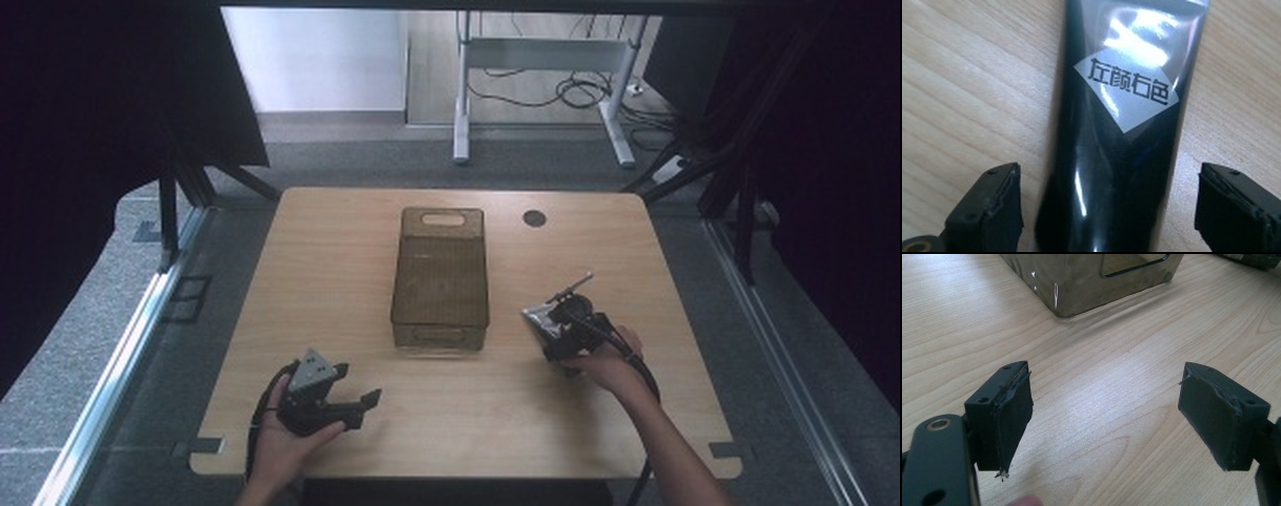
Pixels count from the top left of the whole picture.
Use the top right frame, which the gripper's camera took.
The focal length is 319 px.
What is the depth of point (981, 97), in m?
0.124
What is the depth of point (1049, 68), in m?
0.127
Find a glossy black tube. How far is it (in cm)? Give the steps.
Pixel: (1116, 167)
Edges: (1051, 158), (1172, 176)
Apparent size = √((1172 − 1051)² + (176 − 158)²) = 122 px
Physical size ≈ 3.4 cm
Depth = focal length × physical size ÷ apparent size = 319 × 3.4 ÷ 122 = 8.9 cm
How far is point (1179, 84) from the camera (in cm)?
9.8
